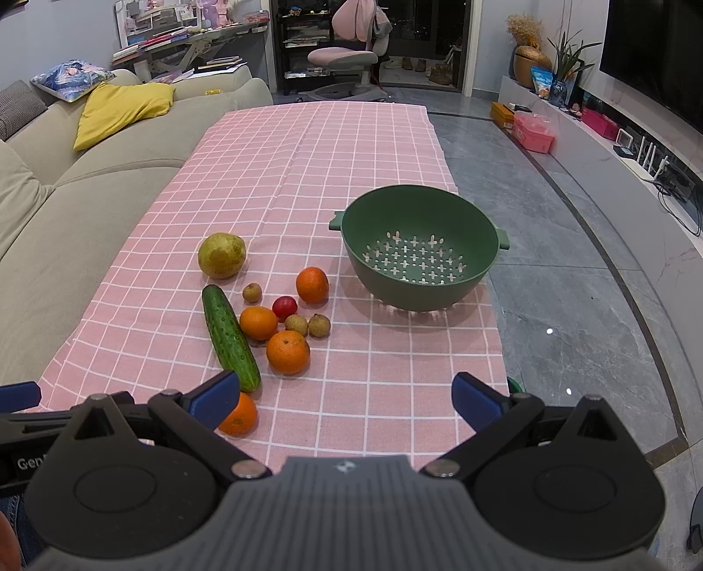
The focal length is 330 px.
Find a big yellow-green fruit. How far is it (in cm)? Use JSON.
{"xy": [223, 252], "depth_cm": 42.7}
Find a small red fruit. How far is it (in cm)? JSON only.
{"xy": [284, 306], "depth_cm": 40.6}
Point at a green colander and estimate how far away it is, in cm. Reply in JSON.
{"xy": [421, 246], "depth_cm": 50.3}
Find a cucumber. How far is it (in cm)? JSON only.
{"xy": [230, 344], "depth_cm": 35.3}
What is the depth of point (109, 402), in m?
0.071
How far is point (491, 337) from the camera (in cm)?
39.3
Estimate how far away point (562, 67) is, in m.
1.530
